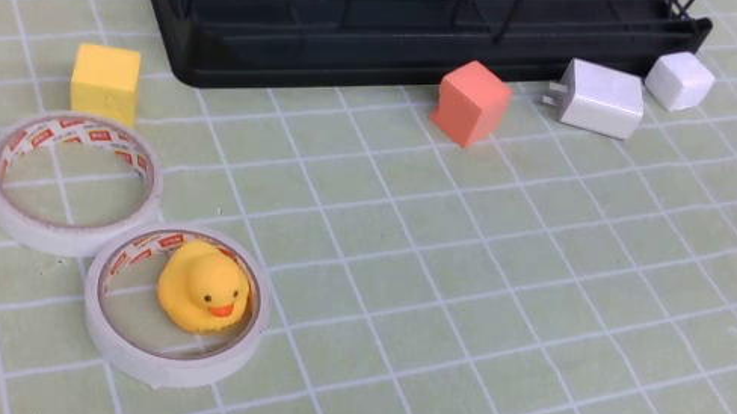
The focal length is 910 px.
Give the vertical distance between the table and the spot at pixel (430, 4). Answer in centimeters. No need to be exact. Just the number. 3
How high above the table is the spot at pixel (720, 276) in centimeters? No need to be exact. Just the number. 0
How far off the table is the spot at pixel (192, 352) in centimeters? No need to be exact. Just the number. 0
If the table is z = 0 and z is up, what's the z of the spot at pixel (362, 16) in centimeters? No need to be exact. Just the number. 3
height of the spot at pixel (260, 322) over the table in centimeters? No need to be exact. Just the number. 2
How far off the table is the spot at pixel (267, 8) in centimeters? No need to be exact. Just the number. 3
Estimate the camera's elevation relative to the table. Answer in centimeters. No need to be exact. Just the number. 40
